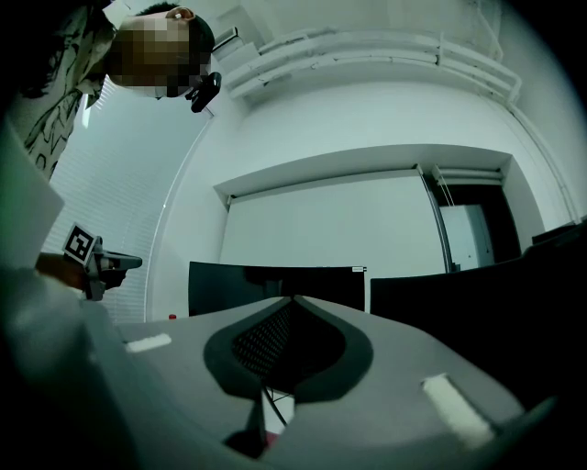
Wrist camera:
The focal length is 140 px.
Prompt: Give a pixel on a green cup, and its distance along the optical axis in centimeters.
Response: Green cup not found.

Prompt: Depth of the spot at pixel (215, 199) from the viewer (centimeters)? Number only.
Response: 91.6

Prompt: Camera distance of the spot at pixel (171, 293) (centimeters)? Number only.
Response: 56.1

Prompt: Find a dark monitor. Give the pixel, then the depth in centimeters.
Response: (276, 280), 33.4 centimetres

